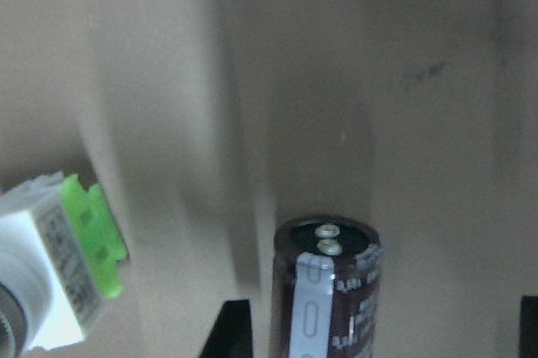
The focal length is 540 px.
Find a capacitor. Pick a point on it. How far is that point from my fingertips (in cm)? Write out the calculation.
Where the fingertips would meet: pixel (382, 319), depth: about 16.0 cm
Capacitor: pixel (328, 257), depth: about 13.6 cm
Ahead = object depth - fingertip depth = 13.6 - 16.0 = -2.4 cm
Right of the fingertips: about -1.5 cm
Down from the fingertips: about -2.5 cm
Total distance = sqrt(ahead^2 + right^2 + down^2) = sqrt((-2.4)^2 + (-1.5)^2 + (-2.5)^2) = 3.8 cm
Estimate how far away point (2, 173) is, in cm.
15.6
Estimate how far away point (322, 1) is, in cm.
14.5
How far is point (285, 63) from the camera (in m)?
0.149
